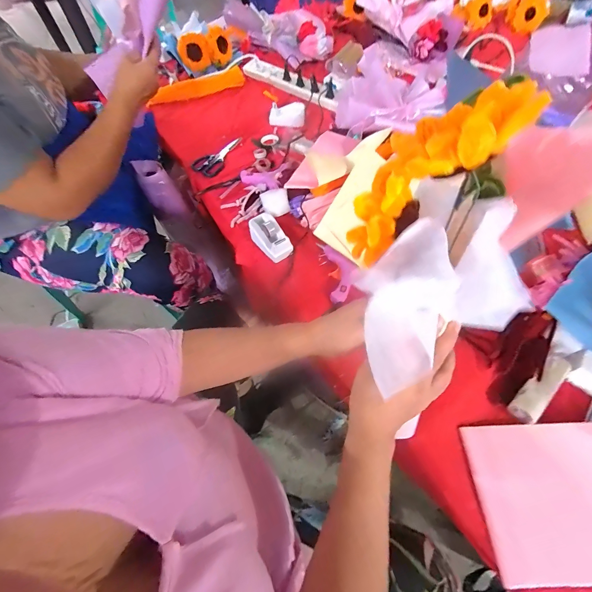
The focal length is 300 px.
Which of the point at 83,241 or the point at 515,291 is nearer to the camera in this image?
the point at 515,291

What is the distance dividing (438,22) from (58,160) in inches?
47.83

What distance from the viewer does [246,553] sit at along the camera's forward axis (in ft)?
0.79

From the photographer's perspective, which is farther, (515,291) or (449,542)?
(449,542)

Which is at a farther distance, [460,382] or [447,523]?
[447,523]

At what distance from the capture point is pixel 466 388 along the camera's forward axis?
47.5 cm

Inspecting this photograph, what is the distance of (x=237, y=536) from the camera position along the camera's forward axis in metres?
0.25

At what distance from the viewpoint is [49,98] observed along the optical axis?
570 mm

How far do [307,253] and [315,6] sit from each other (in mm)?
1403

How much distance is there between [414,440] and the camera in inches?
18.49

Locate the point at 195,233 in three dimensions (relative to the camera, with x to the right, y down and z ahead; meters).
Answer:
(-0.297, -0.184, 0.888)

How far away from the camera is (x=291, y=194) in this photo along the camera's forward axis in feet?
2.23

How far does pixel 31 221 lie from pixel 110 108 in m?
0.28

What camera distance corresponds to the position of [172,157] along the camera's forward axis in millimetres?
873

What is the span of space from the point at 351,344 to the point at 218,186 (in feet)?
1.83

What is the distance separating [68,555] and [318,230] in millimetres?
515

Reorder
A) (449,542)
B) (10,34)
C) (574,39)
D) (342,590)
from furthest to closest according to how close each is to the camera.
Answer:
(574,39) → (449,542) → (10,34) → (342,590)

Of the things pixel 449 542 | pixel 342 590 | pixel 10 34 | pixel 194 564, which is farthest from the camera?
pixel 449 542

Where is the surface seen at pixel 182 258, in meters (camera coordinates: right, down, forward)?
(-0.253, -0.083, 0.665)

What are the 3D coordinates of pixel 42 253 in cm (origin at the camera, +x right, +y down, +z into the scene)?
(-53.6, -8.9, 63.3)

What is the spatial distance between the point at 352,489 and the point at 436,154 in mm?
305

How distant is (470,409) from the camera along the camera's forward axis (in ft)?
1.51

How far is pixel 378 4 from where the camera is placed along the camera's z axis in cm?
110.0
